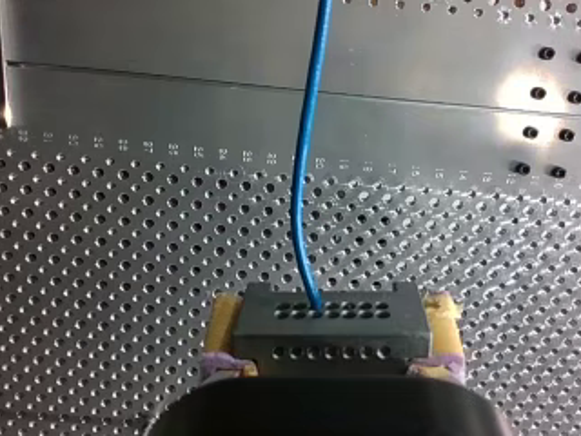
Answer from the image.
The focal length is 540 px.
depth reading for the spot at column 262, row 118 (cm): 44.3
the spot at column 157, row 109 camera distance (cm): 44.6
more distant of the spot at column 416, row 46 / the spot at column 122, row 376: spot at column 122, row 376
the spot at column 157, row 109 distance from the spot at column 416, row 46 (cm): 21.0
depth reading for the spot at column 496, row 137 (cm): 43.6
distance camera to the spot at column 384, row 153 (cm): 44.5
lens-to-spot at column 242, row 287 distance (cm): 48.5
